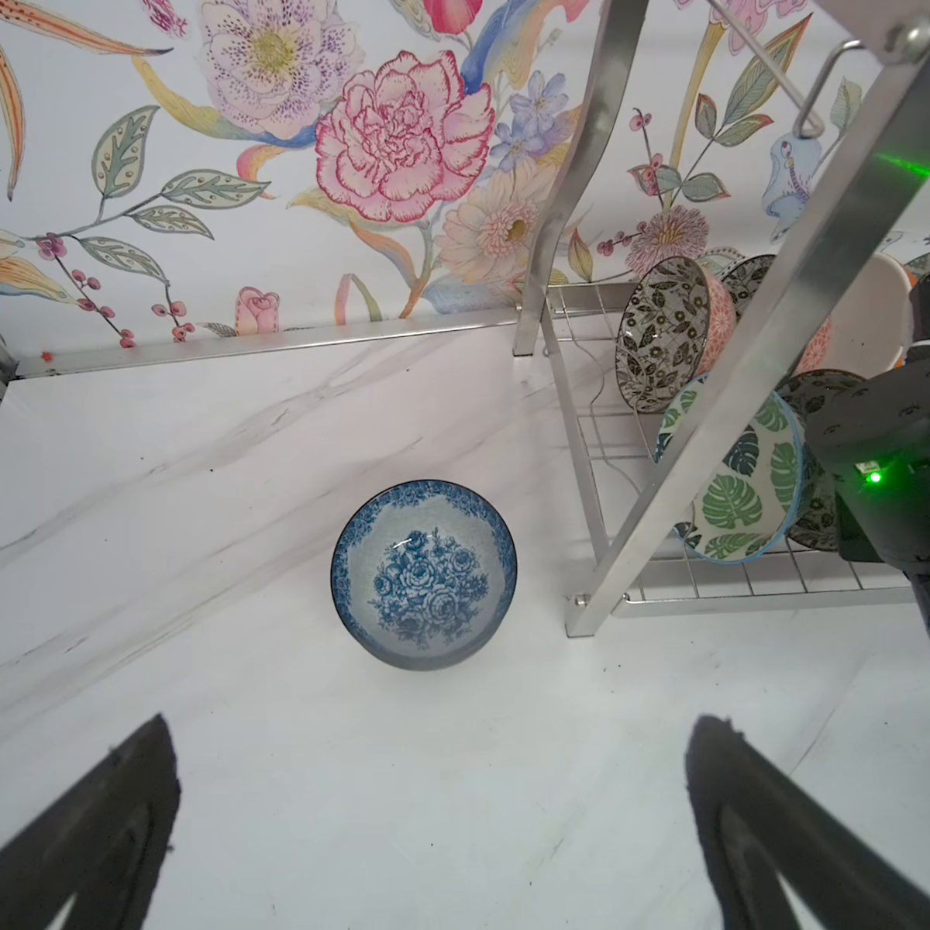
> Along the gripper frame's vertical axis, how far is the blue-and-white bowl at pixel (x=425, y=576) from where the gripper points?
6.0 in down
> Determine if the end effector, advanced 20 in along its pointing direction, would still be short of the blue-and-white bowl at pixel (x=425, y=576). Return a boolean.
False
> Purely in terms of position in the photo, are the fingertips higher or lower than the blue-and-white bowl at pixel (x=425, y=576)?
Lower
